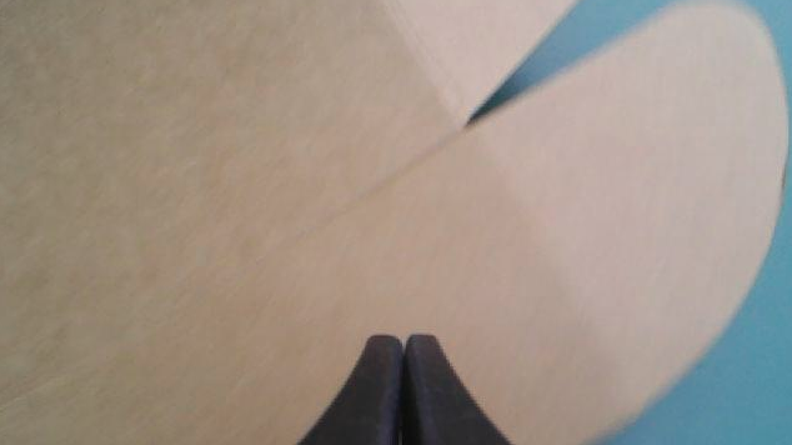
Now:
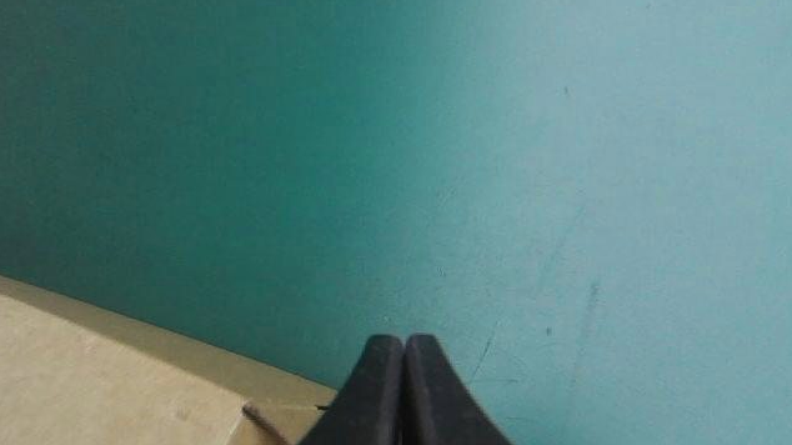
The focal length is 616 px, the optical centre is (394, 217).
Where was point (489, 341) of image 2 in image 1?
out of view
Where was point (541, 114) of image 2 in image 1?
out of view
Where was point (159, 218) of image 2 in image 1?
out of view
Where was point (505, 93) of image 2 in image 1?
out of view
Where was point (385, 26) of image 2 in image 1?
out of view
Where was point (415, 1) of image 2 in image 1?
out of view
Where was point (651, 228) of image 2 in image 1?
out of view
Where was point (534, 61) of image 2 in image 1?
out of view
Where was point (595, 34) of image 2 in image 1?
out of view
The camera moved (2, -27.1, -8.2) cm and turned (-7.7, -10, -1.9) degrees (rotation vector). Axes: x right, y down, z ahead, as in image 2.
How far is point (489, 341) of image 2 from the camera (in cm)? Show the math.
Match in image 1: out of view, so can't triangulate
Depth ≈ 38.4 cm
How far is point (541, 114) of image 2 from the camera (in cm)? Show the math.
Match in image 1: out of view, so can't triangulate
Depth ≈ 42.5 cm
